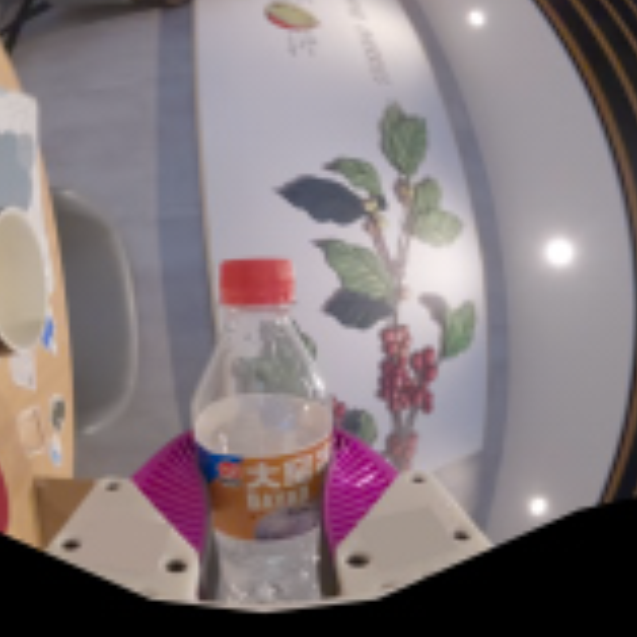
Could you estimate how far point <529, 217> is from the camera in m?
1.458 m.
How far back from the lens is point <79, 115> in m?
0.985 m.
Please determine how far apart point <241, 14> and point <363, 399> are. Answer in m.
1.769 m.
